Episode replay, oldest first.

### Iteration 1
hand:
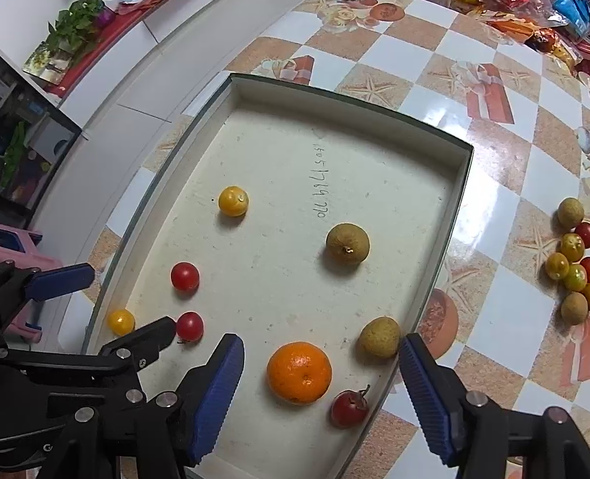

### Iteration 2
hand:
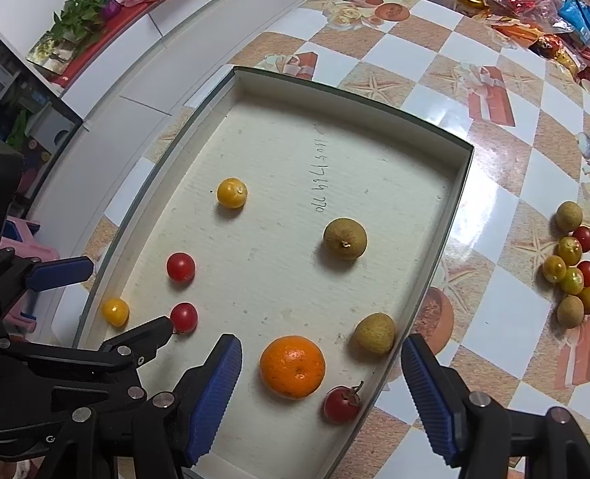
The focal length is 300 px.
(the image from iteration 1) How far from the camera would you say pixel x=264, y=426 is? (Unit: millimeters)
around 183 mm
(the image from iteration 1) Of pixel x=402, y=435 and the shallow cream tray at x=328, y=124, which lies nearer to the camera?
pixel x=402, y=435
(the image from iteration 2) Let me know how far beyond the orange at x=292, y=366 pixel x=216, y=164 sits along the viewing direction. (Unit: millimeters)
around 85 mm
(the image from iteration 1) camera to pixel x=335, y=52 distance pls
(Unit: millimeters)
around 278 mm
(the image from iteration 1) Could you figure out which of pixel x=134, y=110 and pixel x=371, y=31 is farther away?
pixel x=134, y=110
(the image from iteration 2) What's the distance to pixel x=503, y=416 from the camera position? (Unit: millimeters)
around 55 mm
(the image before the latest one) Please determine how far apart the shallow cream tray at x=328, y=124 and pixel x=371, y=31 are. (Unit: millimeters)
around 164 mm
